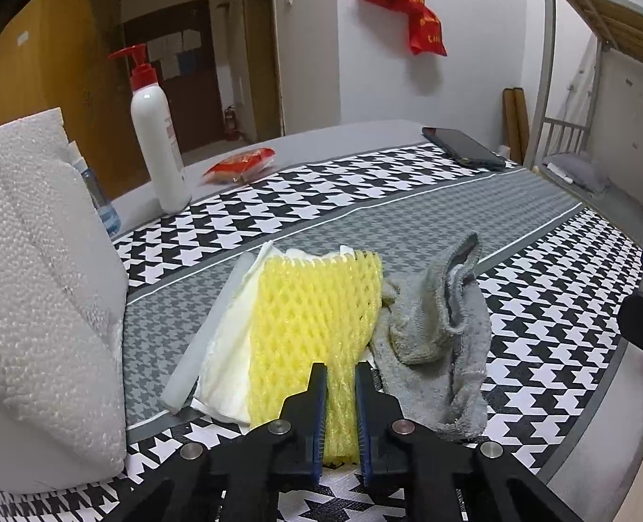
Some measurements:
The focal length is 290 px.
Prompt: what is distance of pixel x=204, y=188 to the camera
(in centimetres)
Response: 32.6 centimetres.

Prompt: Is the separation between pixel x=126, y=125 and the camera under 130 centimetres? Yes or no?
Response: No.

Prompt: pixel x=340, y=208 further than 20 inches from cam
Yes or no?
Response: No.

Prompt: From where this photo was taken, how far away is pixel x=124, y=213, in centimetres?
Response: 31.9 centimetres.

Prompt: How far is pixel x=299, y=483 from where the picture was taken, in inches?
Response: 2.3 inches.

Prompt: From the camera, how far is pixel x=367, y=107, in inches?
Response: 49.6 inches.

